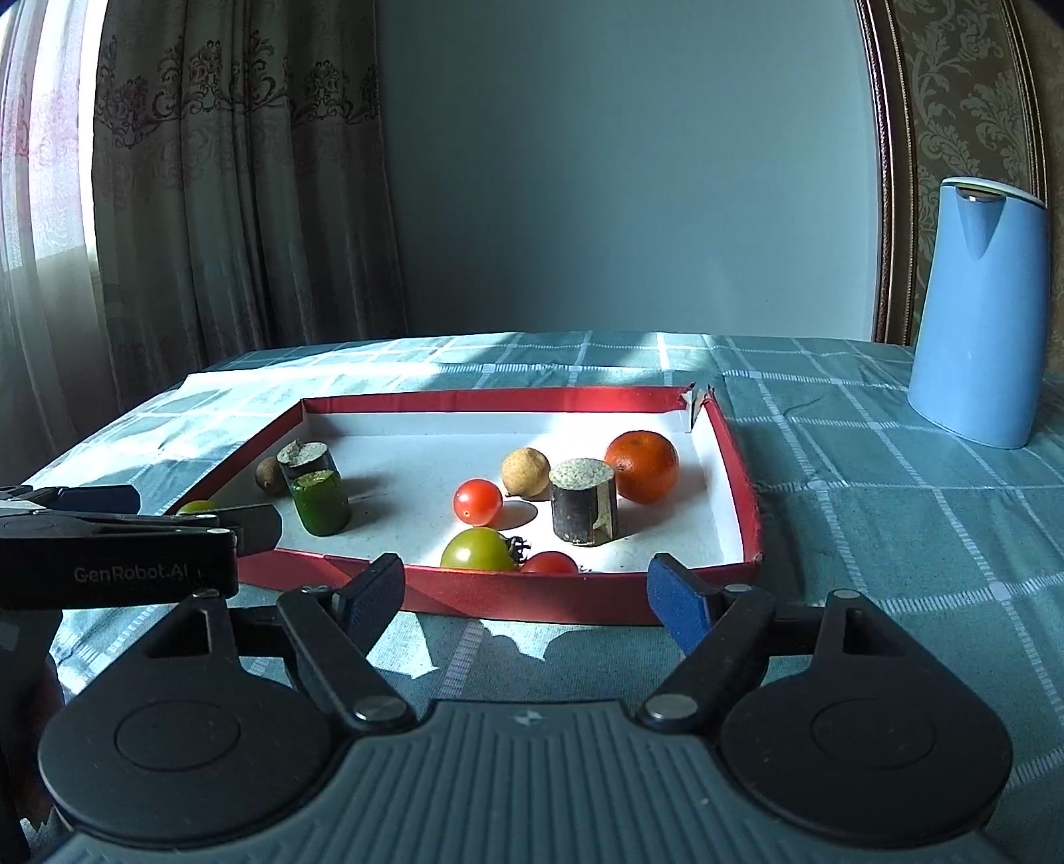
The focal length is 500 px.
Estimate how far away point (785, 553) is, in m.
0.22
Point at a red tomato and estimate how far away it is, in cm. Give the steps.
Location: (478, 499)
Opposite edges: (460, 519), (494, 484)
Apparent span = √((494 − 460)² + (519 − 484)²) = 49 px
Real span ≈ 2.6 cm
Depth = focal length × real span ÷ apparent span = 500 × 2.6 ÷ 49 = 26.5 cm
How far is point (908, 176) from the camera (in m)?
0.60
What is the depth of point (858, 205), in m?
0.75
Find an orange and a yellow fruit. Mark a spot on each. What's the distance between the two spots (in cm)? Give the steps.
Orange: at (644, 460), depth ≈ 26.4 cm
Yellow fruit: at (526, 469), depth ≈ 28.1 cm
Offset across the image ≈ 6.4 cm
Depth offset = 28.1 − 26.4 = 1.7 cm
Straight-line distance = √(offset across the image² + depth offset²) = √(6.4² + 1.7²) = 6.6 cm
